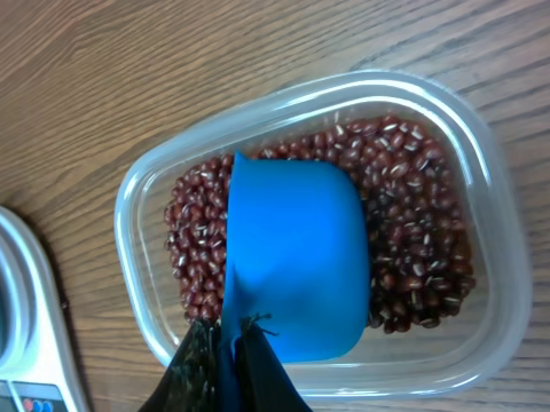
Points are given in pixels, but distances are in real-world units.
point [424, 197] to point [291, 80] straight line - 100mm
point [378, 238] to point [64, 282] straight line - 267mm
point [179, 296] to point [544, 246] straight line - 171mm
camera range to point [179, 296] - 189mm
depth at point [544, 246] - 175mm
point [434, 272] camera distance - 148mm
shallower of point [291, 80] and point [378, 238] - point [378, 238]
